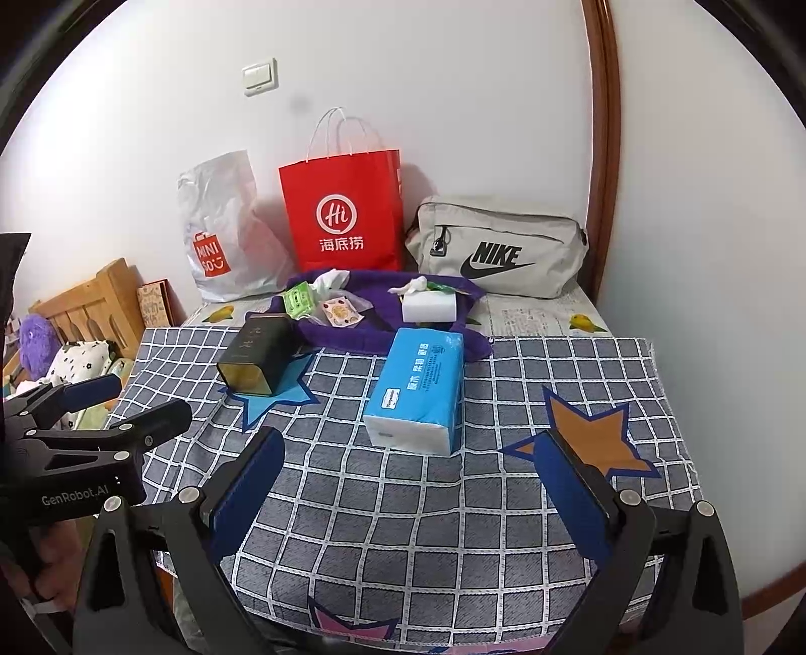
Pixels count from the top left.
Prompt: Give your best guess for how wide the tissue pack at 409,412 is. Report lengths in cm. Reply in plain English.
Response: Roughly 9.1cm.

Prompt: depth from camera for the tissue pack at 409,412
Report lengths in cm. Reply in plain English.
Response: 30.1cm or so.

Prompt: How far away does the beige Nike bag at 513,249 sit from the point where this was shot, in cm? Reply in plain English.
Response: 54.8cm, roughly.

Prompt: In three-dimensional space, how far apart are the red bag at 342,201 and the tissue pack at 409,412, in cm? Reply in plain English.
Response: Around 44.6cm.

